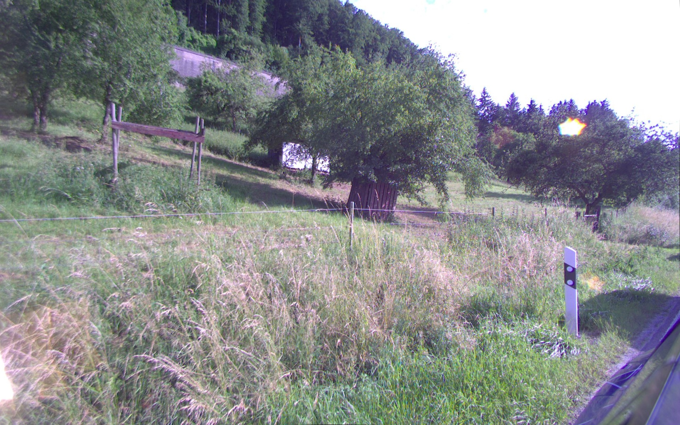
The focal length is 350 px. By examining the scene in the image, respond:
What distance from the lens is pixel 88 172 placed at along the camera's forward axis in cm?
667

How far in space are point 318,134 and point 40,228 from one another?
8.05 m

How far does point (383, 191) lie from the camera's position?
13.7 metres

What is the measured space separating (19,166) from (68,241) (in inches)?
170

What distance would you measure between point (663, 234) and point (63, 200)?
22472 millimetres

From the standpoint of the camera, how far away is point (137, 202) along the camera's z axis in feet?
23.0

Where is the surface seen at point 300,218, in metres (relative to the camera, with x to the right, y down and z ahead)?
(-0.91, 0.24, 9.00)

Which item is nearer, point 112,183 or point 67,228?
point 67,228

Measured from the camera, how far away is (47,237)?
522 cm

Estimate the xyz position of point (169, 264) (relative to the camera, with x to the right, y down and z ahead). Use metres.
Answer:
(-2.25, 0.73, 4.77)

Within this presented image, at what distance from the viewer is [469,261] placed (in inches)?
260

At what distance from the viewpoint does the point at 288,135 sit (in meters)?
17.9

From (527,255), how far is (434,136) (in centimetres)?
576

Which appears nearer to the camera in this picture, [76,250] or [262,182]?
[76,250]

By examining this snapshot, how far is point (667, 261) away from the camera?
9.57m

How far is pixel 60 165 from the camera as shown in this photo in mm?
7283

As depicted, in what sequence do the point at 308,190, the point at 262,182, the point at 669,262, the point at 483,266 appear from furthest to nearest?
the point at 308,190, the point at 262,182, the point at 669,262, the point at 483,266

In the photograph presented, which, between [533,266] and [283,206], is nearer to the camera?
[533,266]

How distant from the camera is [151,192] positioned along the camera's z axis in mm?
7278

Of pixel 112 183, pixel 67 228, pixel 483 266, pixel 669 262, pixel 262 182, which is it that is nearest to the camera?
pixel 67 228

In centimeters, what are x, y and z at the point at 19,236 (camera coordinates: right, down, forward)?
(-457, 38, 508)

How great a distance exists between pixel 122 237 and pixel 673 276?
10823 mm

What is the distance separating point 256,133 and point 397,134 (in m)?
10.0
